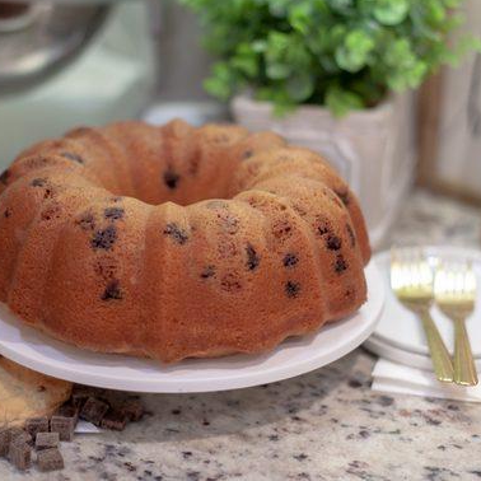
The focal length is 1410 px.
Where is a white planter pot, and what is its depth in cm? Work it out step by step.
Pixel: (353, 149)
Endpoints: (238, 96), (411, 181)
Span in pixels = sqrt((411 - 238)^2 + (181 - 96)^2) = 193 px
Actual span: about 15.0 cm
Distance from the camera = focal length * actual span / span in pixels = 1410 * 15.0 / 193 = 109.6 cm
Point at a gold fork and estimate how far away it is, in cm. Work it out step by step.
Pixel: (420, 302)
Endpoints: (401, 250), (448, 381)
Span in pixels = sqrt((448 - 401)^2 + (381 - 250)^2) = 139 px
Actual span: about 10.0 cm
Distance from the camera = focal length * actual span / span in pixels = 1410 * 10.0 / 139 = 101.4 cm
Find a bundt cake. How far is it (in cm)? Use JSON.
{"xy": [172, 239], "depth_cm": 86.9}
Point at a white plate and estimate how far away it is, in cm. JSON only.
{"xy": [178, 372], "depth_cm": 86.7}
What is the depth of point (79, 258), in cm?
87.3
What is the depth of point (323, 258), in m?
0.90
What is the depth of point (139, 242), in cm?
87.7
